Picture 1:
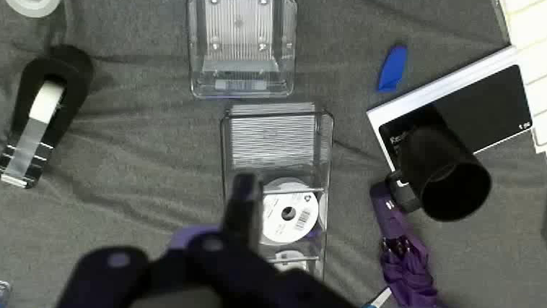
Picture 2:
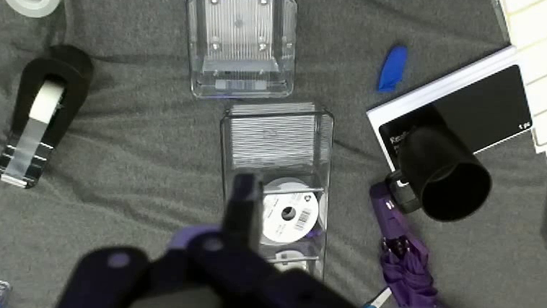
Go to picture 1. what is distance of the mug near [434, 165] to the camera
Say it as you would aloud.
Twenty-three inches.
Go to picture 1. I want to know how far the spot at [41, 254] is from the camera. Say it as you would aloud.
Twenty-nine inches.
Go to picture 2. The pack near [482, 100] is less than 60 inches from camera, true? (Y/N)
Y.
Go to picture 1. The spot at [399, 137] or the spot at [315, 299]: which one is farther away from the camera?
The spot at [399, 137].
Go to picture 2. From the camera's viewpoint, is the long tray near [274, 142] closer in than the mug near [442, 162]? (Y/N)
N.
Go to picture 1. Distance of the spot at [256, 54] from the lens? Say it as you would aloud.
Twenty-four inches.
